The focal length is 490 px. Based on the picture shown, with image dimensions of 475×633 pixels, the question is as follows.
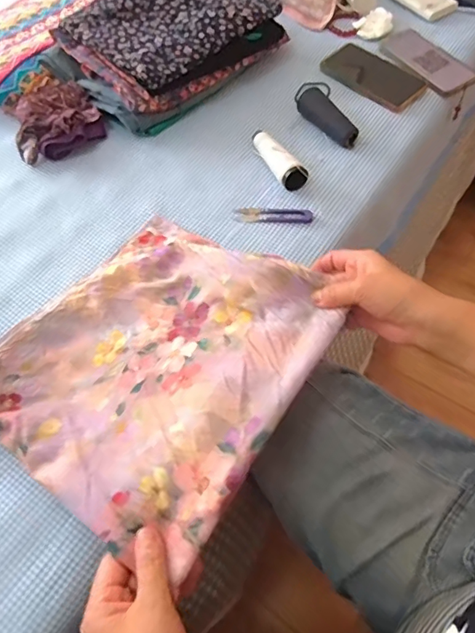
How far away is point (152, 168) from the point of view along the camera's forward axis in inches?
26.49

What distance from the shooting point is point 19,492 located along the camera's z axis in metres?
0.49

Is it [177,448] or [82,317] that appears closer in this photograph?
[177,448]

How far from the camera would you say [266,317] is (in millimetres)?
471

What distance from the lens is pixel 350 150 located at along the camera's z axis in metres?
0.67

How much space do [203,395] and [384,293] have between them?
18.2cm

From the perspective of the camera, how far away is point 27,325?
20.72 inches

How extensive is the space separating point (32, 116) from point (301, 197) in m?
0.41

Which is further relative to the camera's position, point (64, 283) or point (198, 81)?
point (198, 81)

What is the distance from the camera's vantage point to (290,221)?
2.029 ft

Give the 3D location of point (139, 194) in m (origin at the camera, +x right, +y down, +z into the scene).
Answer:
(-0.134, -0.168, 0.651)

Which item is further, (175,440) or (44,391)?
(44,391)

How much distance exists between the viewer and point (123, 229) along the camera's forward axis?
24.69 inches

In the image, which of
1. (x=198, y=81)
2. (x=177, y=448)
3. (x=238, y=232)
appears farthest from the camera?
(x=198, y=81)

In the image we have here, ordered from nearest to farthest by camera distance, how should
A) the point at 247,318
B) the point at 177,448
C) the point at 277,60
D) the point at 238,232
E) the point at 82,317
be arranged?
the point at 177,448
the point at 247,318
the point at 82,317
the point at 238,232
the point at 277,60

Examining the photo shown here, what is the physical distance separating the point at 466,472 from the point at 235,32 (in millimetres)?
651

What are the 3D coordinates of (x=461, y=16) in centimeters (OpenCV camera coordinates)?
(39.4, -52.7, 79.8)

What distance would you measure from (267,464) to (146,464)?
0.14 meters

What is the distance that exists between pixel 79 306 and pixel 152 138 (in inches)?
11.82

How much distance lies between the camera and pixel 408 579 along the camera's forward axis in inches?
17.64

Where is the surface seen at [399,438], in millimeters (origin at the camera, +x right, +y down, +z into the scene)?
(153, 114, 473)

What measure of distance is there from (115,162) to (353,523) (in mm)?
541

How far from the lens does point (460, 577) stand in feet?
1.41
